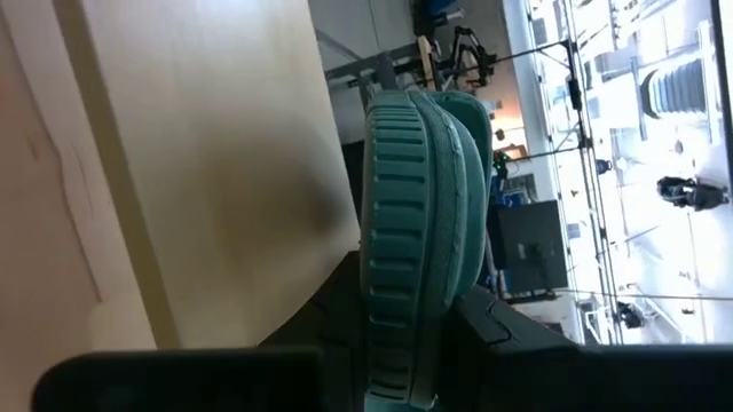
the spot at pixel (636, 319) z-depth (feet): 13.6
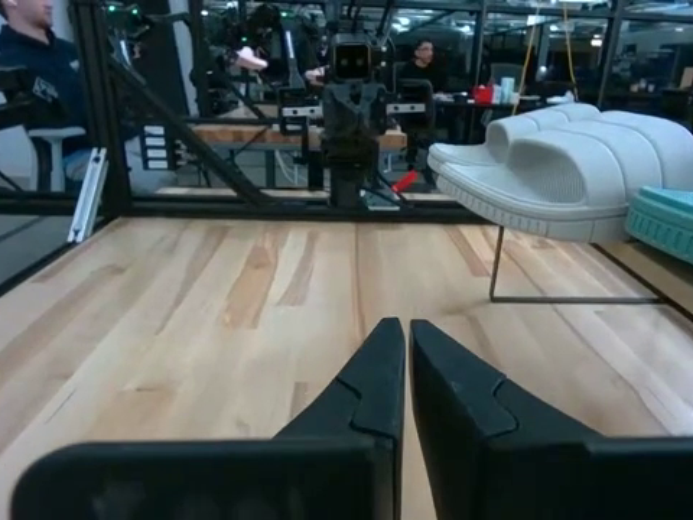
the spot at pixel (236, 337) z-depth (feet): 1.5
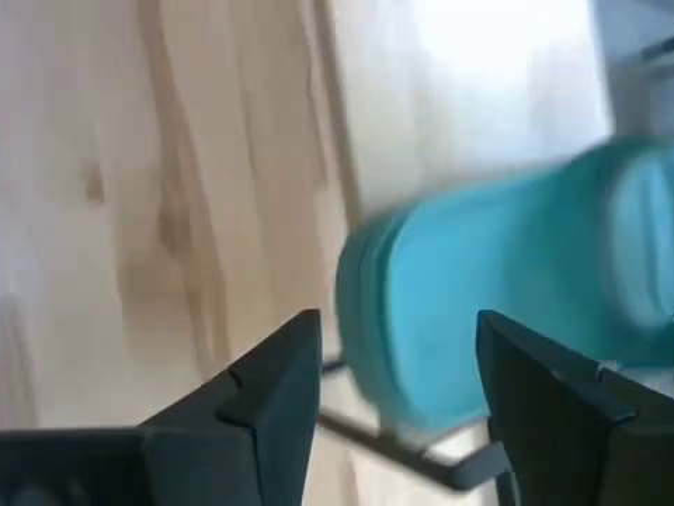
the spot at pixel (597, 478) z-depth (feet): 0.2
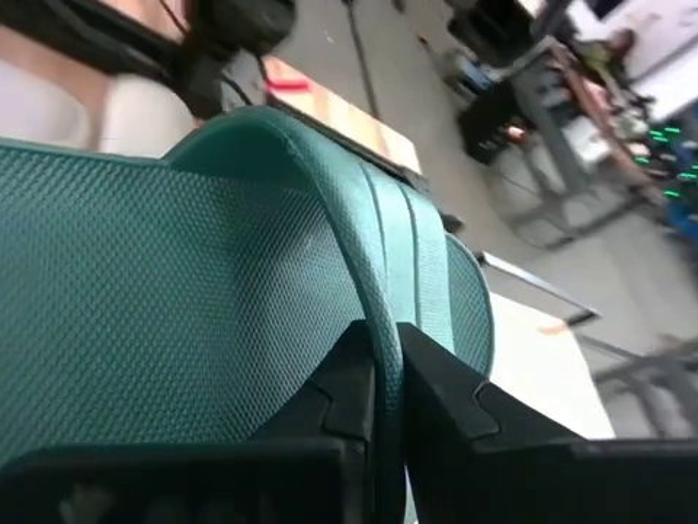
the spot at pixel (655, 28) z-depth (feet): 11.9
